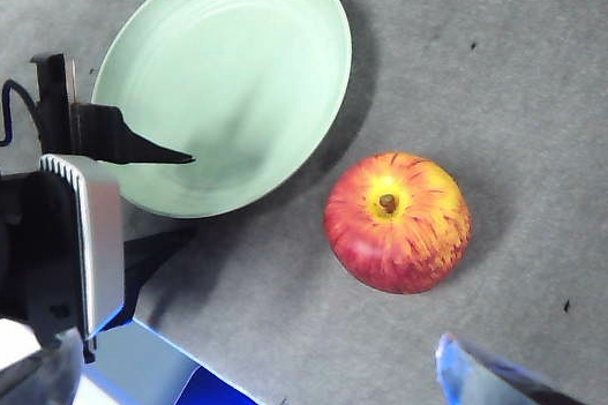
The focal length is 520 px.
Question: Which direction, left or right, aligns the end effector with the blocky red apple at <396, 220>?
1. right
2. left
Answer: 1

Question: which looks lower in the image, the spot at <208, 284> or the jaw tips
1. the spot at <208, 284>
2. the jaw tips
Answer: 2

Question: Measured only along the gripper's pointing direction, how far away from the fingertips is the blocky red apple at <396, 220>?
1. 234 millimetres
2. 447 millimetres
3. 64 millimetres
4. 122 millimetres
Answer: 4

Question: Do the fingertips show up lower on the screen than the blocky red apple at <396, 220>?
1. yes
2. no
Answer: 1

